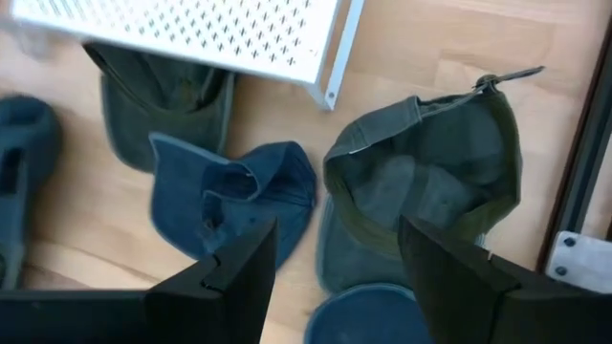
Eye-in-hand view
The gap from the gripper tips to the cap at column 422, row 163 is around 25.4 cm.
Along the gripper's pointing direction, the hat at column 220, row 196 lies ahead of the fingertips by 25.7 cm.
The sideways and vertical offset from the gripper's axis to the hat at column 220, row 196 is 12.0 cm left and 10.7 cm down.
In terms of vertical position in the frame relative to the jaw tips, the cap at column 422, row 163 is further up.
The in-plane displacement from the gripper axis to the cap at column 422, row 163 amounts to 11.4 cm right and 5.1 cm down.
